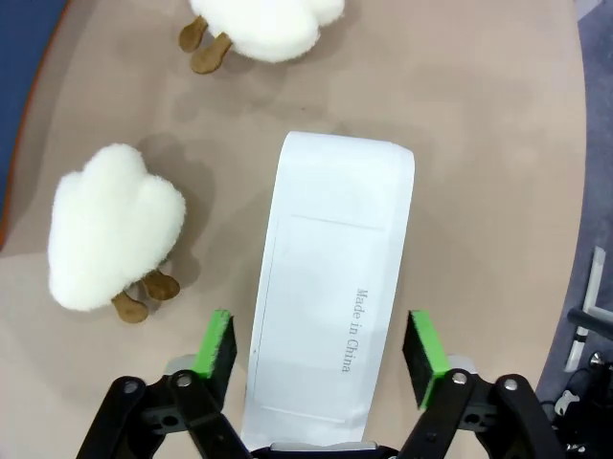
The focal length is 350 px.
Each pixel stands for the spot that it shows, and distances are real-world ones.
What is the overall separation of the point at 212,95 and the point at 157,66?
1.86 inches

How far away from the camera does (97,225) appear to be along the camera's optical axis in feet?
0.496

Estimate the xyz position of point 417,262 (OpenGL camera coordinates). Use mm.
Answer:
(60, -15, -183)

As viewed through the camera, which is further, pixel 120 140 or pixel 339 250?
pixel 120 140

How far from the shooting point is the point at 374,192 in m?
0.114

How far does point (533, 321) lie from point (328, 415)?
0.485 ft

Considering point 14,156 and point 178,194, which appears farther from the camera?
point 14,156

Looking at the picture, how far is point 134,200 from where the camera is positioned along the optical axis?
15.3 cm

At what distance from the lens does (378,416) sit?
18.6 cm

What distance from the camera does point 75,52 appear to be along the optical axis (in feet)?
0.633

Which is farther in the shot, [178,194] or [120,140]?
[120,140]

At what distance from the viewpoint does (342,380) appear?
114 mm

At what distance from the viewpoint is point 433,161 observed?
18.1cm

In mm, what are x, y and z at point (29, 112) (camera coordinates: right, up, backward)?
(-217, 97, -195)

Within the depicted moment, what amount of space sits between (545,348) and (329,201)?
180mm

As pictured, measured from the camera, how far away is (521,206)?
178 millimetres

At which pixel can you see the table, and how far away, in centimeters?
(498, 192), 17.9 centimeters
